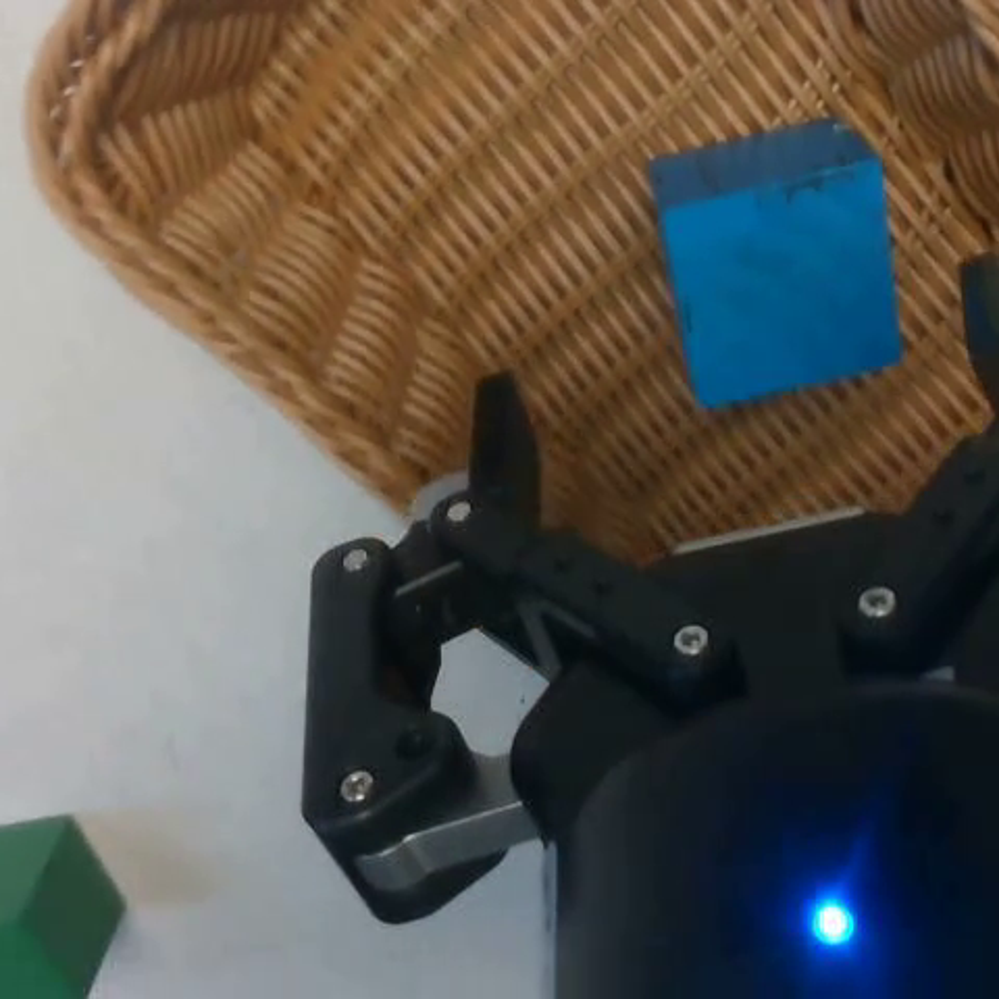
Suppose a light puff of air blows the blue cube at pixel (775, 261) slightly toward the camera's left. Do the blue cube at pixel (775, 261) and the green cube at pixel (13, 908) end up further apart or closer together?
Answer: closer together
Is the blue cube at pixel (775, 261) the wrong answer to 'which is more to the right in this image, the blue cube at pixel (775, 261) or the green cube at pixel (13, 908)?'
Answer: no
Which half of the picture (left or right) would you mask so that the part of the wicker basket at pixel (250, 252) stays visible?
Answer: right
